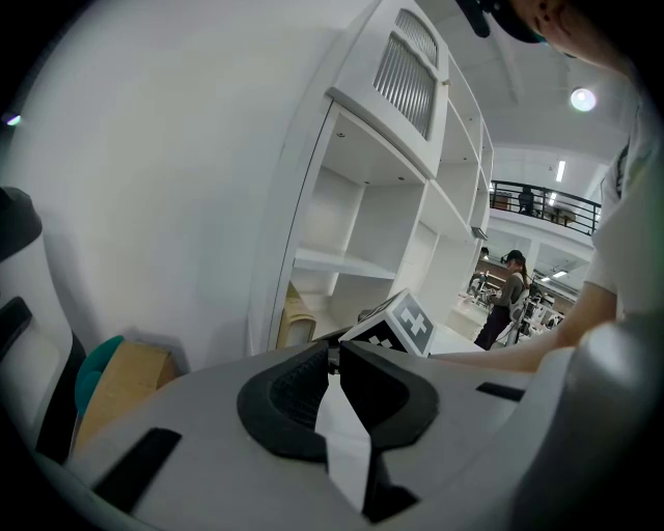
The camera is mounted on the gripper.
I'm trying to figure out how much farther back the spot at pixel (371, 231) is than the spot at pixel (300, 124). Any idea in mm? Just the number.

232

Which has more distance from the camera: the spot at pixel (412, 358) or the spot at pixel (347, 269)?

spot at pixel (347, 269)

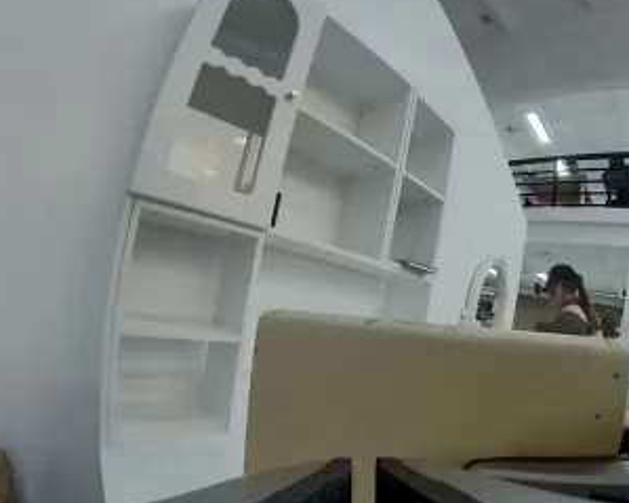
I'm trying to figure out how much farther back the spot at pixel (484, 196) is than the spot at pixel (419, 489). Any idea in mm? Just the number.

1836

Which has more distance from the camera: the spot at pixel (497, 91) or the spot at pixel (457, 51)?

spot at pixel (497, 91)

